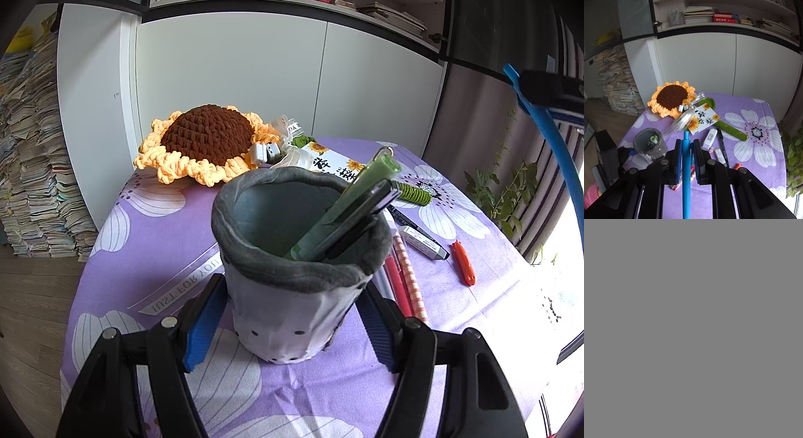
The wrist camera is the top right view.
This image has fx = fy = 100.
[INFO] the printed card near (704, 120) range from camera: 34 centimeters
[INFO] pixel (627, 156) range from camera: 20 centimeters
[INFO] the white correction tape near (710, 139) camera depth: 29 centimeters
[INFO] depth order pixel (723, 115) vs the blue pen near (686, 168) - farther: Pixel (723, 115)
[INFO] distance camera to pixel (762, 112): 38 centimeters
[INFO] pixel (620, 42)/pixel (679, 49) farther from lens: Pixel (679, 49)
